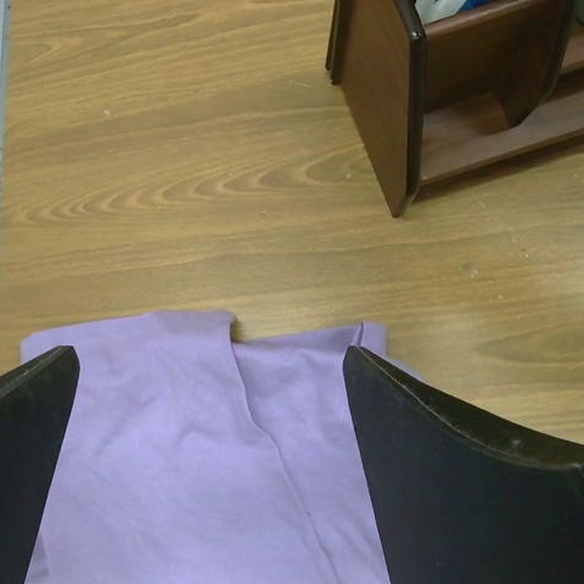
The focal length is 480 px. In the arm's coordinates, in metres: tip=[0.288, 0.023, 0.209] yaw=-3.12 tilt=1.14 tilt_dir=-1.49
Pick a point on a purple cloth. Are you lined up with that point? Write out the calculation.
Purple cloth: pixel (208, 469)
Going straight down, the gripper lands at: (257, 394)
Error right in the picture ≈ -0.034 m
Error up in the picture ≈ -0.048 m
Picture right, in the arm's axes = (cos(yaw), sin(yaw)) = (cos(-3.12), sin(-3.12)) = (-1.000, -0.022)
Picture up, in the arm's axes = (-sin(yaw), cos(yaw)) = (0.022, -1.000)
Move = error right × picture right + error up × picture up = -0.034 × (-1.000, -0.022) + (-0.048) × (0.022, -1.000) = (0.033, 0.049) m
New position = tip + move = (0.288, 0.023) + (0.033, 0.049) = (0.321, 0.072) m
Length of the move = √(0.033² + 0.049²) = 0.059 m
Lined up (within 0.02 m)? 0.059 ≥ 0.02, so no
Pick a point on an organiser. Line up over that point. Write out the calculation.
Organiser: pixel (506, 79)
Going straight down, the gripper lands at: (257, 394)
Error right in the picture ≈ 0.162 m
Error up in the picture ≈ 0.183 m
Picture right, in the arm's axes = (cos(yaw), sin(yaw)) = (cos(-3.12), sin(-3.12)) = (-1.000, -0.022)
Picture up, in the arm's axes = (-sin(yaw), cos(yaw)) = (0.022, -1.000)
Move = error right × picture right + error up × picture up = 0.162 × (-1.000, -0.022) + 0.183 × (0.022, -1.000) = (-0.158, -0.187) m
New position = tip + move = (0.288, 0.023) + (-0.158, -0.187) = (0.130, -0.164) m
Length of the move = √((-0.158)² + (-0.187)²) = 0.245 m
Already lined up (within 0.02 m)? 0.245 ≥ 0.02, so no
